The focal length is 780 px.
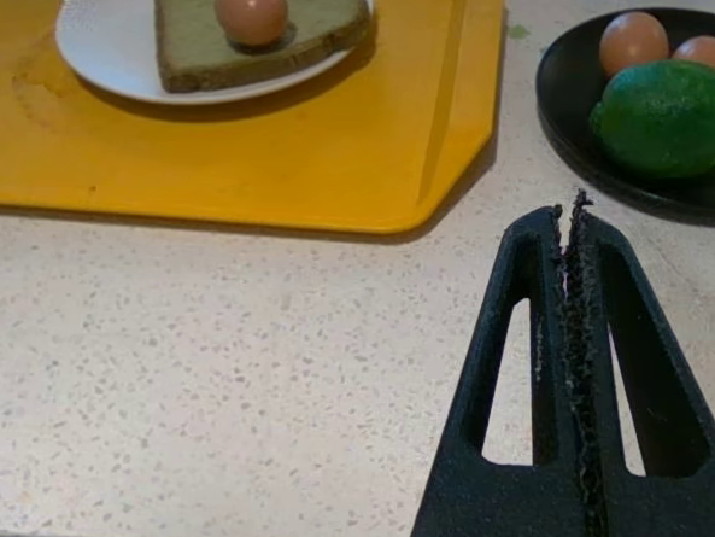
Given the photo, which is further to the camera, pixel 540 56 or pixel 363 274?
pixel 540 56

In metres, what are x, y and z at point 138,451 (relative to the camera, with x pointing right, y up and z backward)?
(-0.091, -0.078, -0.352)

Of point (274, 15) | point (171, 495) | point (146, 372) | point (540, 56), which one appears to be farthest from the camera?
point (540, 56)

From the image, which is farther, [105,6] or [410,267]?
[105,6]

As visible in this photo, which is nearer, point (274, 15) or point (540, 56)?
point (274, 15)

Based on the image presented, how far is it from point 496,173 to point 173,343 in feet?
0.65

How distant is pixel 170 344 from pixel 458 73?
22.5 cm

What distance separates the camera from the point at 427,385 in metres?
0.36

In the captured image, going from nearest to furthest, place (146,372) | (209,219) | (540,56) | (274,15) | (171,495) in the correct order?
(171,495), (146,372), (209,219), (274,15), (540,56)

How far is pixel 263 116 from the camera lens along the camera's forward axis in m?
0.49

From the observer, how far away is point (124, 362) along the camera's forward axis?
0.38 m

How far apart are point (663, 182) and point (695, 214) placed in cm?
2.6

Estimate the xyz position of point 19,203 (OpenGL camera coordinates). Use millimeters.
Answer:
(-173, 34, -444)

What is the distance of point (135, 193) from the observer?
455mm

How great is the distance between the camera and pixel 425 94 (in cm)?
49.9

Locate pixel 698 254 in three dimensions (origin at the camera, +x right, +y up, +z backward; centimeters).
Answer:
(18.3, 0.8, -39.9)

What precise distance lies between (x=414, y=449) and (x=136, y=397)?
12.7 cm

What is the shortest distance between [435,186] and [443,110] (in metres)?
0.08

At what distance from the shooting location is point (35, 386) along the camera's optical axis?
379mm

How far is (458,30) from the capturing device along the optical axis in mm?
525

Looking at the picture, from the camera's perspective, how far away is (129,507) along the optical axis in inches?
13.20

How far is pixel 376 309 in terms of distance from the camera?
0.39 meters
